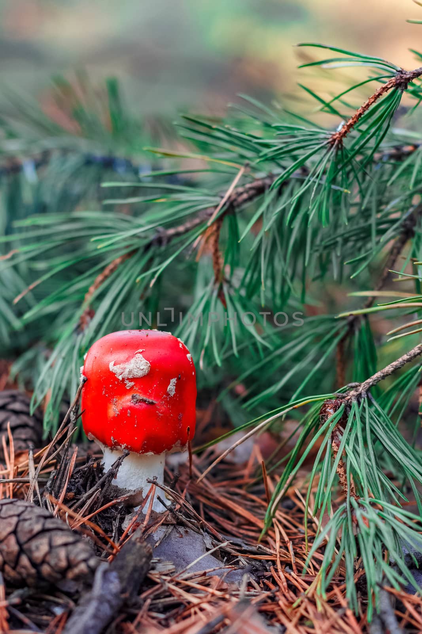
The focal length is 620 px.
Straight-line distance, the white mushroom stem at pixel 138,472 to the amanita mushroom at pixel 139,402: 40 mm.
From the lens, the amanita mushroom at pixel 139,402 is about 274 mm away.
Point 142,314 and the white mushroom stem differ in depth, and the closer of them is the white mushroom stem.
